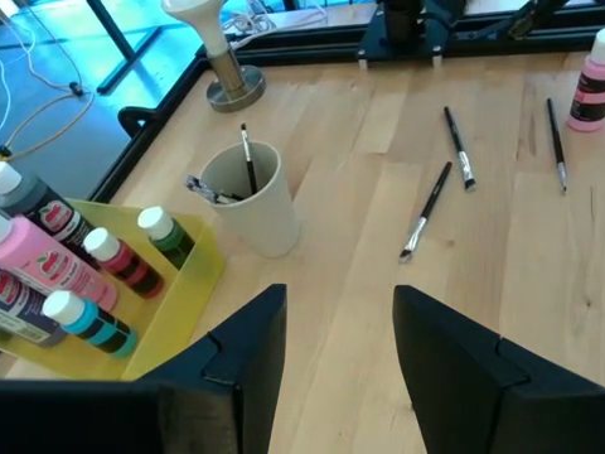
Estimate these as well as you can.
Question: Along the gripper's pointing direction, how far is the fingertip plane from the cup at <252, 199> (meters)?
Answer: 0.249

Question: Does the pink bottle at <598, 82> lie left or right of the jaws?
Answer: right

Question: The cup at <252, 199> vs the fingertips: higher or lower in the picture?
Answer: higher

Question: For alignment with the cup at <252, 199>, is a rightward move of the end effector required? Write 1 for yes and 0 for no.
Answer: 0

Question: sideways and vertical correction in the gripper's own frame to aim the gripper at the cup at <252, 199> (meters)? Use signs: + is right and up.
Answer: (-0.053, -0.041)

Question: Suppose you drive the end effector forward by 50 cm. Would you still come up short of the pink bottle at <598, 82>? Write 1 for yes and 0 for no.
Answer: 0

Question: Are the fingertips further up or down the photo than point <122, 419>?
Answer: up

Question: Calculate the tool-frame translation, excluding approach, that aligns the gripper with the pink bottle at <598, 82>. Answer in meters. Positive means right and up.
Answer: (0.272, 0.057)

